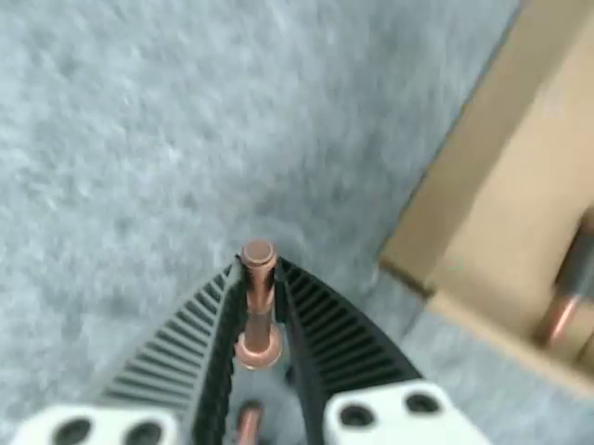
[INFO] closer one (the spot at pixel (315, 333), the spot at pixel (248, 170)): The spot at pixel (315, 333).
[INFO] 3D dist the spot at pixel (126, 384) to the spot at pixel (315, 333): 4.2cm.
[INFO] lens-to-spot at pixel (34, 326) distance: 15.1cm.
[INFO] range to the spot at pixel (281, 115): 15.9cm.
